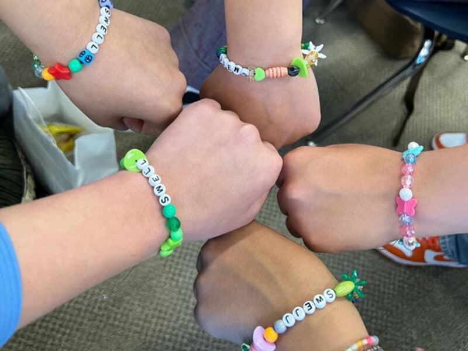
Q1. I need the length of the beaded bracelet seen at x=275, y=71.
A: 1.4 in
B: 3.9 in
C: 2.8 in
D: 2.0 in
A1. C

